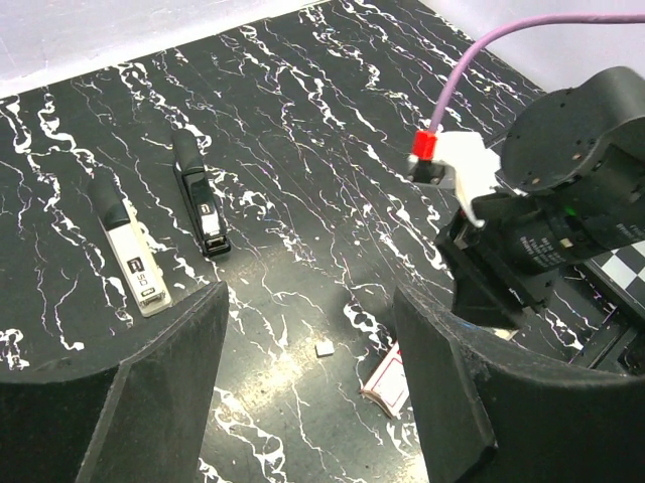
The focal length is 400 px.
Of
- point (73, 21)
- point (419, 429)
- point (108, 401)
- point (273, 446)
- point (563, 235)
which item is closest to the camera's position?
point (108, 401)

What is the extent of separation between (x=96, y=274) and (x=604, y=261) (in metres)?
0.608

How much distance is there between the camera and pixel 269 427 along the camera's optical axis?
36.6 centimetres

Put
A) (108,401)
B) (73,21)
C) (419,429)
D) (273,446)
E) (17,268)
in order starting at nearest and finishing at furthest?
(108,401)
(419,429)
(273,446)
(17,268)
(73,21)

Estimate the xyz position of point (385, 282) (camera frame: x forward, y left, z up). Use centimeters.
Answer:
(46.1, -8.2, -4.4)

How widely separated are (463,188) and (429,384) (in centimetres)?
21.4

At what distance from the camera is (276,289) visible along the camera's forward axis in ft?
1.438

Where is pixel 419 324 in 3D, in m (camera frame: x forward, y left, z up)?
(0.114, -0.030, -0.023)

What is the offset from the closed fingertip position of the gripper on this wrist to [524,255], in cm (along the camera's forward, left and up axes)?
(13.2, -15.2, 1.1)

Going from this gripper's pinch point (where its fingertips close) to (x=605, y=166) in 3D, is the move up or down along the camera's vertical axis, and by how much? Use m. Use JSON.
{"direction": "up", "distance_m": 0.058}

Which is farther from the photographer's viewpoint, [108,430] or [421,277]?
[421,277]

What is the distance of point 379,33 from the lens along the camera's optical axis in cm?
72.8

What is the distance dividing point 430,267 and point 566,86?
1.623ft

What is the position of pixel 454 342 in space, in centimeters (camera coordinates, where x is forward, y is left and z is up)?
(8.8, -3.1, -2.2)

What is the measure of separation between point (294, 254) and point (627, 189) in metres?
0.321

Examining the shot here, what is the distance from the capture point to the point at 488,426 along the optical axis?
70mm

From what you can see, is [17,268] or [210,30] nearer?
[17,268]

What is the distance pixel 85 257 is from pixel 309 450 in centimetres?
31.0

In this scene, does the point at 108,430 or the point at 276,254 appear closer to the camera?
the point at 108,430

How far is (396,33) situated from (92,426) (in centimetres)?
82.0

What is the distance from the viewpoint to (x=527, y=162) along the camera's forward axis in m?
0.222

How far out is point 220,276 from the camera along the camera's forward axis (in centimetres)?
43.7

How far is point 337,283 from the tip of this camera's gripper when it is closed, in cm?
30.5

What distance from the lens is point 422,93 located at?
25.70 inches

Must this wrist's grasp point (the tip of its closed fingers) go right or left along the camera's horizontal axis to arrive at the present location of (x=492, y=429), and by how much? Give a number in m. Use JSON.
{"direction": "right", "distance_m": 0.033}

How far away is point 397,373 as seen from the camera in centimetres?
39.6

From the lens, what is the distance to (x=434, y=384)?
0.100 metres
